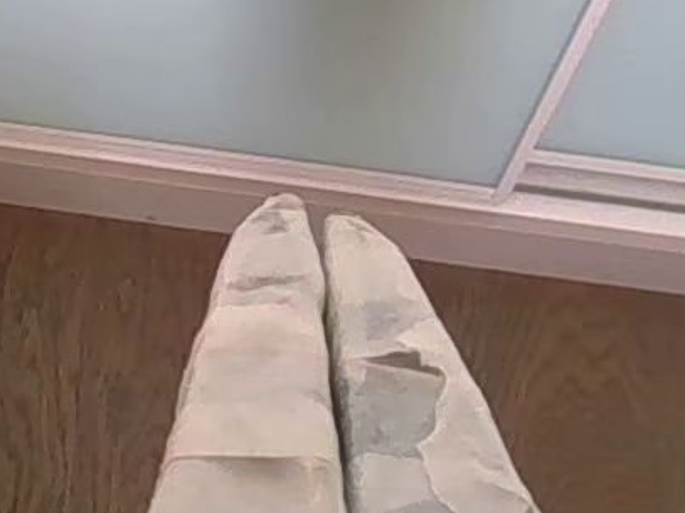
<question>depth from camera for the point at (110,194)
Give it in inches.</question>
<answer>Approx. 33.6in.</answer>
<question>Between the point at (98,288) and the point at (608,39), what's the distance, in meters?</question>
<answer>Approx. 0.414m.</answer>
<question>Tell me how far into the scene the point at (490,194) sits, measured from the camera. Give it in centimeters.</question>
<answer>Approx. 84.8cm.</answer>
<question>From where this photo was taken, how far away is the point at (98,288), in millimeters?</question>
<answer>Approx. 842mm.</answer>
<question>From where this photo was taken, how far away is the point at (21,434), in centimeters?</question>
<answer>Approx. 77.0cm.</answer>
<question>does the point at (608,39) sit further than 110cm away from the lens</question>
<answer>No.</answer>
